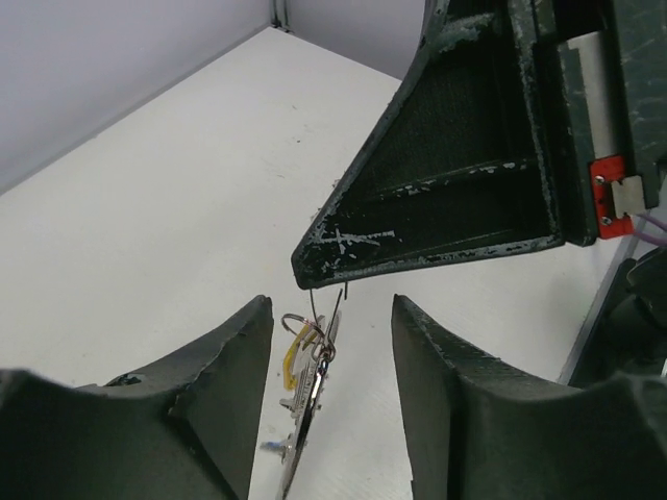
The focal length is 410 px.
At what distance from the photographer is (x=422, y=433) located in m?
0.096

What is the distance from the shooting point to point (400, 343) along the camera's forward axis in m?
0.126

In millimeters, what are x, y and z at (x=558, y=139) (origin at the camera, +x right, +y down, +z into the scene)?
(57, -30, 104)

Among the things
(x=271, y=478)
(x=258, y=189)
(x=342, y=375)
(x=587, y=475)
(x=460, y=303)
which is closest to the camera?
(x=587, y=475)

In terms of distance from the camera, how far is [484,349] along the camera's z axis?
1.416 ft

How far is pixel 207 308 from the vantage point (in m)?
0.460

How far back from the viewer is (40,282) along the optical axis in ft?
1.572

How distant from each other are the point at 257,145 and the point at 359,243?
1.681ft

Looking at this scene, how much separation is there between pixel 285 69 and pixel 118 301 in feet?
1.574

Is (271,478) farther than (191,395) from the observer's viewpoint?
Yes

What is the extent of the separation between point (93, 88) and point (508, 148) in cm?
67.7

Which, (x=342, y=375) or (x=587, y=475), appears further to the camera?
(x=342, y=375)

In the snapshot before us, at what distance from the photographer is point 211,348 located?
94 millimetres

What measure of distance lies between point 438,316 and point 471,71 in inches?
14.42

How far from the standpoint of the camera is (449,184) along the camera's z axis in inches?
4.90

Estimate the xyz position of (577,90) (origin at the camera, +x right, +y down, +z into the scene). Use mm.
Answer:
(58, -39, 96)

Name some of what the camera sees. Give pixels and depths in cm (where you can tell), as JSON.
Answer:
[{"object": "counter", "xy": [156, 229], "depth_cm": 52.1}, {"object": "yellow-tagged key", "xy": [291, 354]}, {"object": "thin silver wire ring", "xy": [313, 307]}]

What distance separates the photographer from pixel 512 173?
4.68 inches
